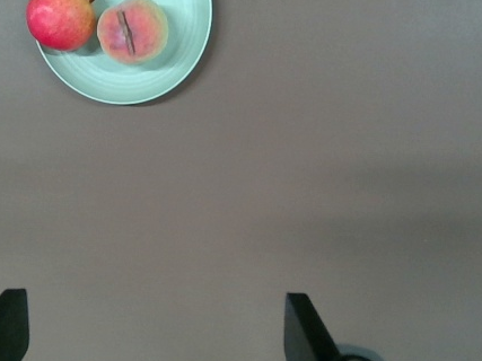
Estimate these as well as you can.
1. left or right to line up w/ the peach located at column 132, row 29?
Left
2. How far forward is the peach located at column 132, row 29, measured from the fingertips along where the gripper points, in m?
0.341 metres
